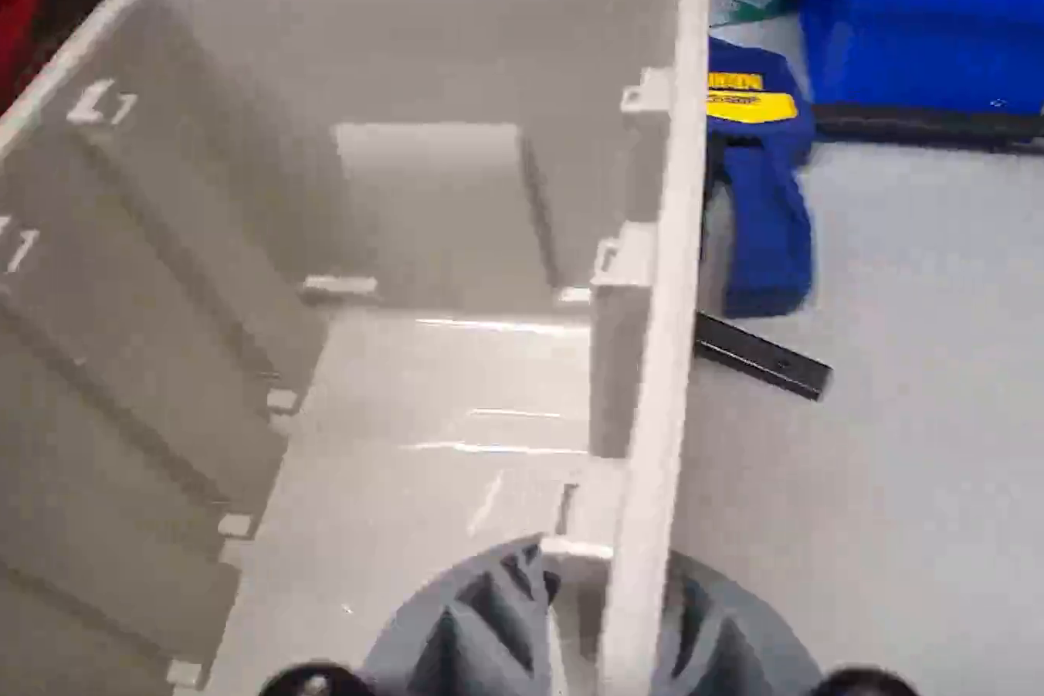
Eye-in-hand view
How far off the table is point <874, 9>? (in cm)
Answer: 6.7 cm
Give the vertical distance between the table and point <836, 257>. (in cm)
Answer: 0.0 cm
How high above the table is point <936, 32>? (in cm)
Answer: 5.8 cm
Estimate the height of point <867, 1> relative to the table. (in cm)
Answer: 7.0 cm
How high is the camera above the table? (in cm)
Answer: 21.6 cm
